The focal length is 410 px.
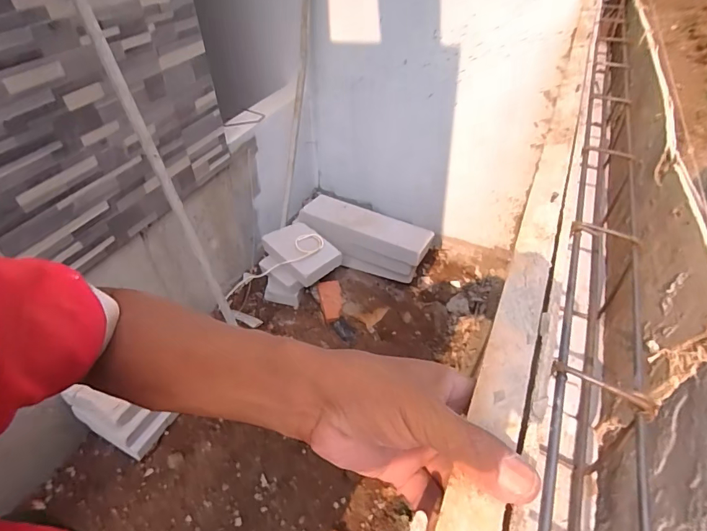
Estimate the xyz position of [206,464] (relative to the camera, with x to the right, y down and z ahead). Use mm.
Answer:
(-457, 621, 1263)

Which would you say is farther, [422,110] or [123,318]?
[422,110]

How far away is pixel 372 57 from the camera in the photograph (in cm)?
161.5

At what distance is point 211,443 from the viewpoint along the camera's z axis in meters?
1.30

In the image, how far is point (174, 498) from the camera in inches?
47.29

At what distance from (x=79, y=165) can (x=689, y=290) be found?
1.20 m

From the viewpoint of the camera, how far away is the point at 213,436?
51.71 inches

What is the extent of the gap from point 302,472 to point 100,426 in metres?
0.61

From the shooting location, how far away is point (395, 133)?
1.73 m

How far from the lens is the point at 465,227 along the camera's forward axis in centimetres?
185.8

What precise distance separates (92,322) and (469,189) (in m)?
1.66

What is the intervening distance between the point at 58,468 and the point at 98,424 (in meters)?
0.22

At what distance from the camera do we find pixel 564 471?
1.191ft

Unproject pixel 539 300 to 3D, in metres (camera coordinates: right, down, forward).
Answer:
(0.134, 0.025, 0.292)

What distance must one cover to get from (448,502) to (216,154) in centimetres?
145.7

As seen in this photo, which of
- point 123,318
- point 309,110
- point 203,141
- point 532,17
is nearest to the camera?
point 123,318

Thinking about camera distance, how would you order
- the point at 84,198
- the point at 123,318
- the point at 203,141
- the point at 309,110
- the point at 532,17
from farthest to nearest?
1. the point at 309,110
2. the point at 203,141
3. the point at 532,17
4. the point at 84,198
5. the point at 123,318

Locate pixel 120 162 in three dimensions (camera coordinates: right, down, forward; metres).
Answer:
(-0.639, -0.281, 1.110)

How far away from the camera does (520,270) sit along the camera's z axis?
316 mm

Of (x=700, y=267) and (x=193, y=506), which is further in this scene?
(x=193, y=506)

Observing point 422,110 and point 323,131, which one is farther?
point 323,131

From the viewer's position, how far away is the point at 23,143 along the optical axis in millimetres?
883

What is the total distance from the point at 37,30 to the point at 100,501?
1.22 meters
